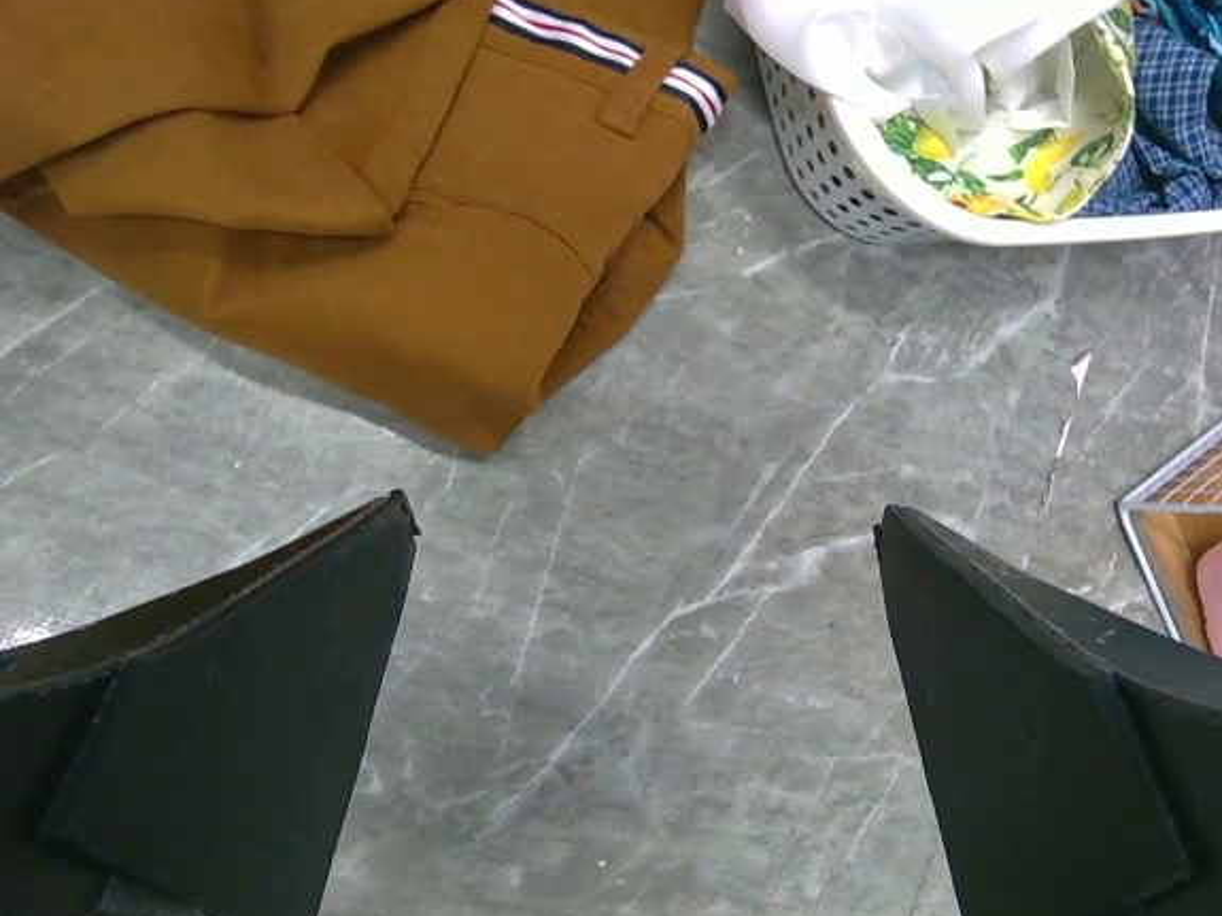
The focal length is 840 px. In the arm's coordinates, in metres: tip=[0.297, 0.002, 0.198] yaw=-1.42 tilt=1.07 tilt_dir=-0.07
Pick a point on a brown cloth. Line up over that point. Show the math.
Brown cloth: at (385, 141)
Where the gripper would land: (482, 528)
Gap right in the picture ≈ -0.047 m
Gap up in the picture ≈ 0.123 m
Picture right, in the arm's axes = (cos(yaw), sin(yaw)) = (cos(-1.42), sin(-1.42)) = (0.150, -0.989)
Picture up, in the arm's axes = (-sin(yaw), cos(yaw)) = (0.989, 0.150)
Move = gap right × picture right + gap up × picture up = -0.047 × (0.150, -0.989) + 0.123 × (0.989, 0.150) = (0.115, 0.065) m
Goal = tip + move = (0.297, 0.002) + (0.115, 0.065) = (0.412, 0.067) m
Length of the move = √(0.115² + 0.065²) = 0.132 m
Lined up to begin with (within 0.02 m)? 0.132 ≥ 0.02, so no
